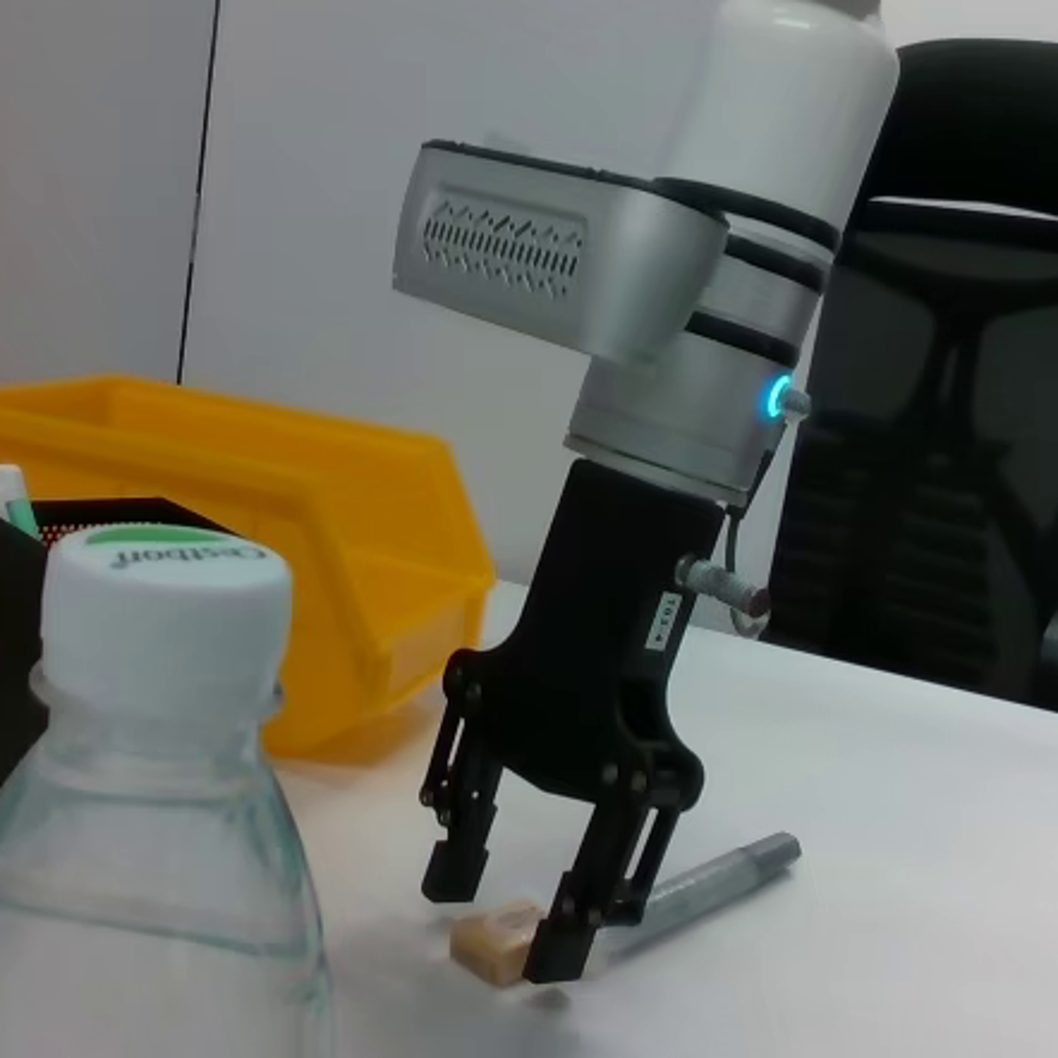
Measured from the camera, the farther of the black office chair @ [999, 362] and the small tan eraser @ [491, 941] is the black office chair.
